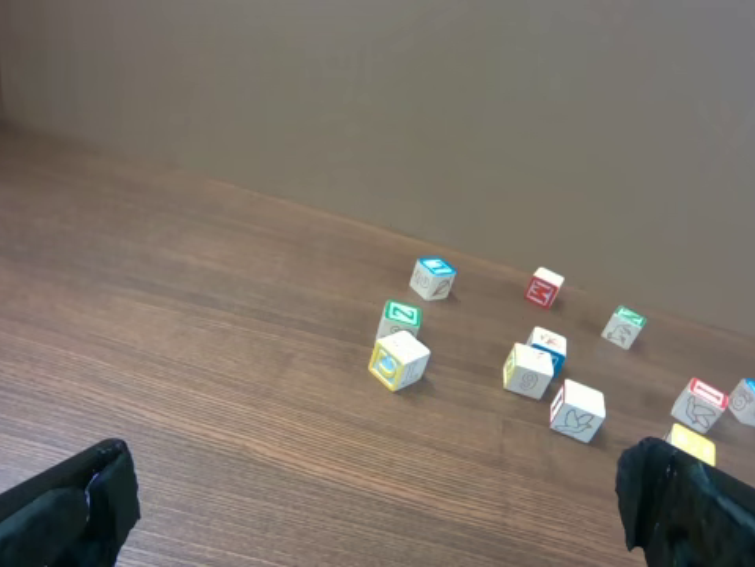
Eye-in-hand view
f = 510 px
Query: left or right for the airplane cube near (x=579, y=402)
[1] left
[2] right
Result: 2
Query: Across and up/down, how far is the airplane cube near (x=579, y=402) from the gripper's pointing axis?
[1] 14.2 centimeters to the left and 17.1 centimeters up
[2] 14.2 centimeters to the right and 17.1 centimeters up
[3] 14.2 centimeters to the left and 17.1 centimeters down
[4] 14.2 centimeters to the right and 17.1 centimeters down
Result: 4
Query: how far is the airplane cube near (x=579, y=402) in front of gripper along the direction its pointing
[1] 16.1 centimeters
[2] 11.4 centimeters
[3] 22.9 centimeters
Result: 3
